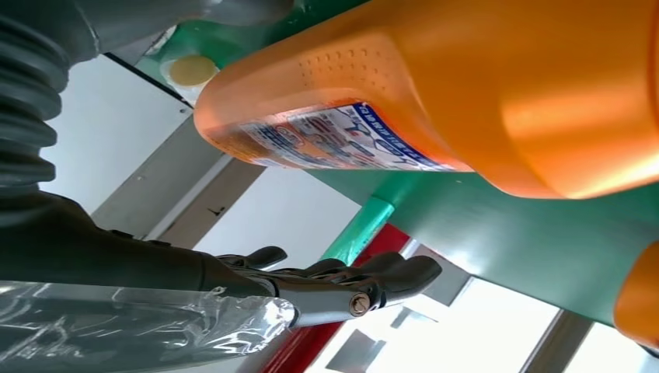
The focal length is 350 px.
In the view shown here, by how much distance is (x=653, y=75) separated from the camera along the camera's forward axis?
0.224ft

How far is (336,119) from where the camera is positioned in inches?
5.33

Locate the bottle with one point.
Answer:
(466, 93)

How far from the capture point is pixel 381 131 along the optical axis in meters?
0.126

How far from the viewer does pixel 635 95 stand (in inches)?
2.79
